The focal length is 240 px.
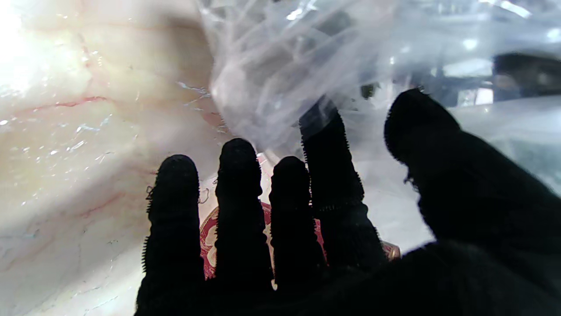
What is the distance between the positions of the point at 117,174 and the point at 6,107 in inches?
2.67

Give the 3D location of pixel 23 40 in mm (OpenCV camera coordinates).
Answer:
(-145, -63, 129)

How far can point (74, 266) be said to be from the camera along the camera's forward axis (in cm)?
15.5

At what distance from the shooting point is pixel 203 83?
0.764ft

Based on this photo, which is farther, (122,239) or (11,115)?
(122,239)

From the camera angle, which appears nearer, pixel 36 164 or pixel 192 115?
pixel 36 164

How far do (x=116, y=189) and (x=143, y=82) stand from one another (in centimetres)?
8.4

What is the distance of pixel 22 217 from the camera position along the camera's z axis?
133 mm

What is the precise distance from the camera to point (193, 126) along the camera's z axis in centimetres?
22.6

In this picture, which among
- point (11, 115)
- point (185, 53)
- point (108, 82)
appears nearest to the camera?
point (11, 115)

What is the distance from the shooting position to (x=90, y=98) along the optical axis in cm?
15.7

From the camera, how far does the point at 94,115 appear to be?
0.159 m

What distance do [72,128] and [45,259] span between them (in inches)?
3.20

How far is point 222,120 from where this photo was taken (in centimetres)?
25.9

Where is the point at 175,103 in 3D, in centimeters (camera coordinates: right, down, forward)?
(-9.6, -4.5, 21.0)

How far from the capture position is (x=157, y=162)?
0.199 meters

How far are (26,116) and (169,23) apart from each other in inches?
4.79

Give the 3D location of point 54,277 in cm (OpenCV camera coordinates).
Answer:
(-14.4, 7.6, 14.6)

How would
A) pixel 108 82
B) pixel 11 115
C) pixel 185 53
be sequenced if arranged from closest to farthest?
pixel 11 115, pixel 108 82, pixel 185 53

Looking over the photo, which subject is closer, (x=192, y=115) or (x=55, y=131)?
(x=55, y=131)

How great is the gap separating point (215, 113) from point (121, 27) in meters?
0.104

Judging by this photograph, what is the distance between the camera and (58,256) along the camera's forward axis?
0.148 metres
